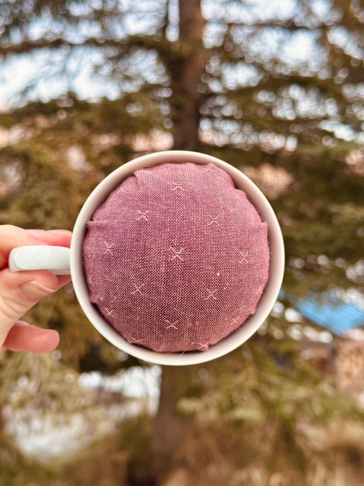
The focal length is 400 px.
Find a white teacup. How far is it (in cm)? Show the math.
Position in the image: (76, 267)
Endpoints: (10, 253), (282, 265)
Span in pixels = √((282 − 10)² + (265 − 253)²) = 272 px
True span ≈ 10.8 cm
Depth = focal length × true span / span in pixels = 400 × 10.8 / 272 = 15.9 cm
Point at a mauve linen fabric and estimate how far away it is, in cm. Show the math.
Position in the image: (176, 257)
Endpoints: (149, 348), (204, 165)
Span in pixels = √((204 − 149)² + (348 − 165)²) = 191 px
True span ≈ 6.9 cm
Depth = focal length × true span / span in pixels = 400 × 6.9 / 191 = 14.5 cm
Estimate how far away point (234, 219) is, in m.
0.148
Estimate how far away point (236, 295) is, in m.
0.148
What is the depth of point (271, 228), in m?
0.163
